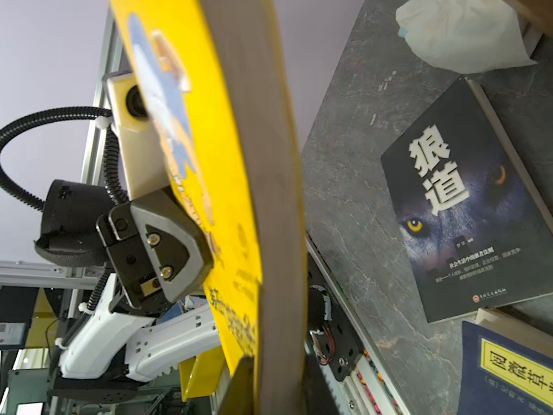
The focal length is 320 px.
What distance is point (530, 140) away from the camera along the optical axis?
30.3 centimetres

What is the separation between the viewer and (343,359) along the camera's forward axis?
1.537 ft

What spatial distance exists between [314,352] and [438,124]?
37.9 cm

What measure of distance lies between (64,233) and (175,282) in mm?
129

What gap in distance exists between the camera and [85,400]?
0.44 m

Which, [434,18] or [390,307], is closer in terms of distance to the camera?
[434,18]

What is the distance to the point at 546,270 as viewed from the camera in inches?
10.53

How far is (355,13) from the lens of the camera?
576 millimetres

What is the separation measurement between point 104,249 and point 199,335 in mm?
219

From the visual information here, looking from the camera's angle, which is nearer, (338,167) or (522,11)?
(522,11)

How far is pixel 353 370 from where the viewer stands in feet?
1.53

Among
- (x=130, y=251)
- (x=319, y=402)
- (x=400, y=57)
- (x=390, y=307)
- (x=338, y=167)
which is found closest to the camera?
(x=319, y=402)

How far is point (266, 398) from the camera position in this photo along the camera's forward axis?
78 mm

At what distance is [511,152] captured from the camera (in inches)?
11.92

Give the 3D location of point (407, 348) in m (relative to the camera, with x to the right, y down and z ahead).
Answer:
(0.157, 0.156, 0.392)

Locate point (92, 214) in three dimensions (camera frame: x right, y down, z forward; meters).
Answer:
(-0.152, 0.005, 0.265)

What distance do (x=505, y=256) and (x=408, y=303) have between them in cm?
13.2

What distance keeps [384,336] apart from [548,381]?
190 mm

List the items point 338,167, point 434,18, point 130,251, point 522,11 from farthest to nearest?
point 338,167 → point 434,18 → point 522,11 → point 130,251

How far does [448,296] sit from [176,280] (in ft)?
0.94

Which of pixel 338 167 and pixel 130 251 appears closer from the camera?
pixel 130 251

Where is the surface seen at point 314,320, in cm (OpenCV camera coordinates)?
(6.0, 16.4, 50.9)

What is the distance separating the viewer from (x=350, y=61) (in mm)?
570
